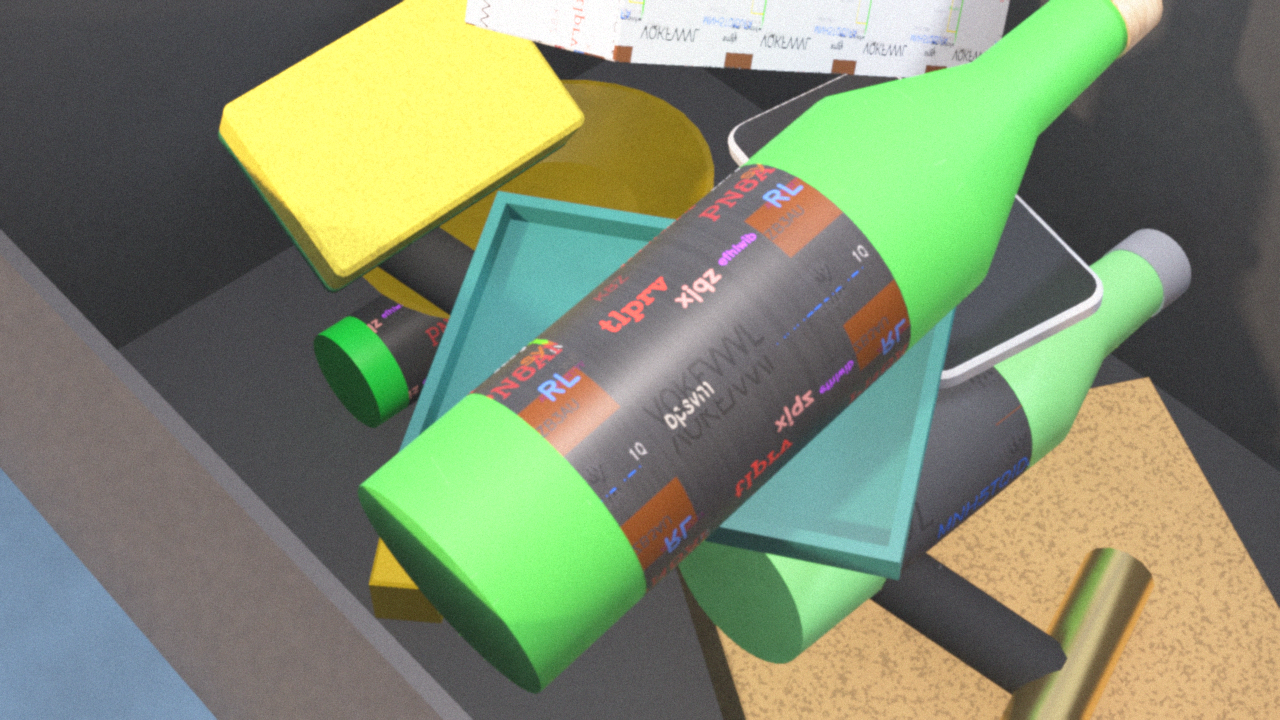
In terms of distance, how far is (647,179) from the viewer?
29.88 inches

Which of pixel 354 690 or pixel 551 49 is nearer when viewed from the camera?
pixel 354 690

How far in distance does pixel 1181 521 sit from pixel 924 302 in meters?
0.216

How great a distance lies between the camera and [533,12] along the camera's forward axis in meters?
0.551

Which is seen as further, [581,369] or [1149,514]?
[1149,514]

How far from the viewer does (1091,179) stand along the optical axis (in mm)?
733

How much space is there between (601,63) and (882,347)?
43.1 centimetres

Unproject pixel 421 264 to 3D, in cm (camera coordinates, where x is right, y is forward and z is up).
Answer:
(-7.8, 63.1, 3.4)

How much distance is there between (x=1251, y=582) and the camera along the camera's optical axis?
25.81 inches

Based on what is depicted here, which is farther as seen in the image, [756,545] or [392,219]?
[392,219]

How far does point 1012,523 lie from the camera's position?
0.672m

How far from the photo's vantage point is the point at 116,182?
71.9 cm

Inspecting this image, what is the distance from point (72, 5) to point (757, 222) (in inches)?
11.90

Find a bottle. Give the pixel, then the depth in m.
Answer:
(725, 346), 0.483 m

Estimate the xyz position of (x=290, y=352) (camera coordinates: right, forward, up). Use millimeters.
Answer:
(-155, 777, 3)

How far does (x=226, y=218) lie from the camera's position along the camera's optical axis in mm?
777

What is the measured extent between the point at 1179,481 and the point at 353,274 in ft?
1.079

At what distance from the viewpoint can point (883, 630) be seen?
64.0 cm
